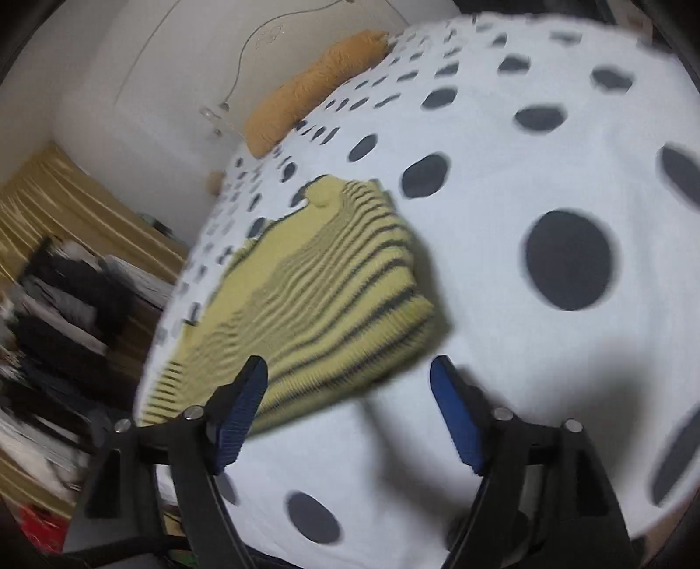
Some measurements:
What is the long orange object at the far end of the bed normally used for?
Resting or supporting the head or body
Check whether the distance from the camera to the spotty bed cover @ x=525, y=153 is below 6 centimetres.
no
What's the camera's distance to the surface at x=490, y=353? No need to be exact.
approx. 12 centimetres
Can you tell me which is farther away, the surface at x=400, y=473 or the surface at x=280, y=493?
the surface at x=280, y=493
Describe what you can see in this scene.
A folded yellow and dark striped knit garment lies on a bed with a white cover that has dark spots. An orange cushion or bolster rests at the far end, and there is a pile of dark and light cloth on the left near a gold-coloured curtain. The gripper's jaws are open in the foreground.
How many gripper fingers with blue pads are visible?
There are two gripper fingers with blue pads.
